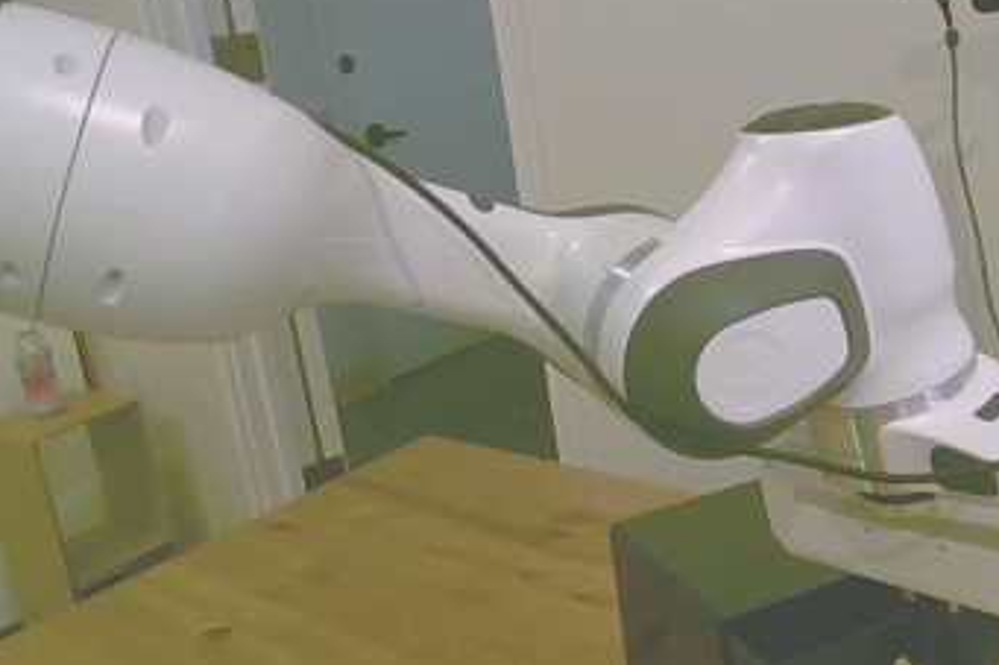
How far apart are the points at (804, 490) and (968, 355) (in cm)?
13.6
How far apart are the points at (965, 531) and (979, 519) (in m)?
0.013
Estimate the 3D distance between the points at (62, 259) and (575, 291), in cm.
22.7
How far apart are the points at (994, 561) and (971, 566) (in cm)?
1.6
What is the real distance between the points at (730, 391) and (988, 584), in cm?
17.7
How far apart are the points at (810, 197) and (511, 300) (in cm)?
16.0
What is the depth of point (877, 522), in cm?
58.4
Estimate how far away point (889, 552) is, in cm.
58.7
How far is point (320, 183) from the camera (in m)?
0.435
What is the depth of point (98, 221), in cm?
37.3
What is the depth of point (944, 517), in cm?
54.9
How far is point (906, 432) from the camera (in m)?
0.513
